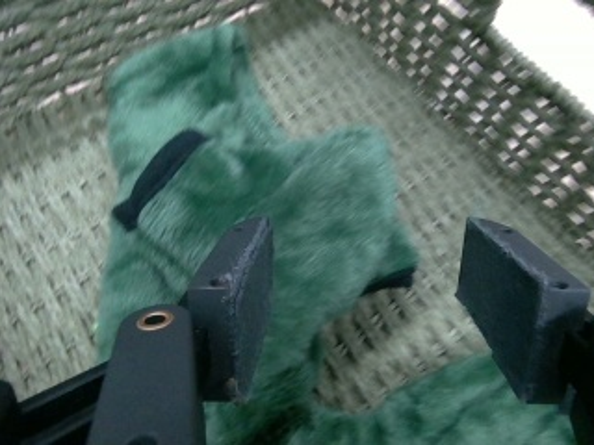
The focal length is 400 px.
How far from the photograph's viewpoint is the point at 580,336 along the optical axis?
66mm

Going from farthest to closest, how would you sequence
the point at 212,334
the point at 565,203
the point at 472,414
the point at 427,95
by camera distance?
the point at 427,95 > the point at 565,203 > the point at 472,414 > the point at 212,334

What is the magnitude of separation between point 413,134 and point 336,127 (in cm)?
4.4

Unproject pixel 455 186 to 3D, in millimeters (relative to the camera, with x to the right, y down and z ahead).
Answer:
(86, -20, 210)

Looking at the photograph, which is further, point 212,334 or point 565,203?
point 565,203

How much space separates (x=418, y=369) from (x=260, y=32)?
0.737ft

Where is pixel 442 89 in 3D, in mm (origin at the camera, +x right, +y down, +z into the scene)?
(80, -73, 214)

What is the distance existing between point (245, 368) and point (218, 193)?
0.309ft

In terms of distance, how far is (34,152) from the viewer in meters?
0.241

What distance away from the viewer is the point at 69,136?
0.244 metres

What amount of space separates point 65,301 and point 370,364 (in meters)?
0.149

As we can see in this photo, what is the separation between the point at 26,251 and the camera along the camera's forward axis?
218 millimetres

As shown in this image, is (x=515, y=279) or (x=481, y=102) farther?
(x=481, y=102)

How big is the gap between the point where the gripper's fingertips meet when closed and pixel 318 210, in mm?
44

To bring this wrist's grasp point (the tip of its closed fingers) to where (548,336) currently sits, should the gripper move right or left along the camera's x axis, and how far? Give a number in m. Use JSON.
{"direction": "right", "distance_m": 0.026}

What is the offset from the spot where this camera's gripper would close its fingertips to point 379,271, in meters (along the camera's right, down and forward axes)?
(0.014, 0.012, 0.049)

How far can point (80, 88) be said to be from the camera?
25.6 cm

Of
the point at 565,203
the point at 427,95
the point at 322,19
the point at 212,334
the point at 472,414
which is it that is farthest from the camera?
the point at 322,19

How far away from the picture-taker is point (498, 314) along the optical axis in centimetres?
8.3

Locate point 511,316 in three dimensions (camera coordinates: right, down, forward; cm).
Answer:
(4.3, 1.9, 7.8)

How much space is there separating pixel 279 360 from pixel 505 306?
94 millimetres

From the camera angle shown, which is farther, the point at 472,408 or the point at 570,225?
the point at 570,225

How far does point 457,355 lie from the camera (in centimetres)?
17.8

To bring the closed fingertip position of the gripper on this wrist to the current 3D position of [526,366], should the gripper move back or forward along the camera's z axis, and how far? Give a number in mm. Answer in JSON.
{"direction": "back", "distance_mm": 40}

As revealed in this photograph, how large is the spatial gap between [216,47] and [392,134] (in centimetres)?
11.0

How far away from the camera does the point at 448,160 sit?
0.217 m

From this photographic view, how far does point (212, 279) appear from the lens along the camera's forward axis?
0.077m
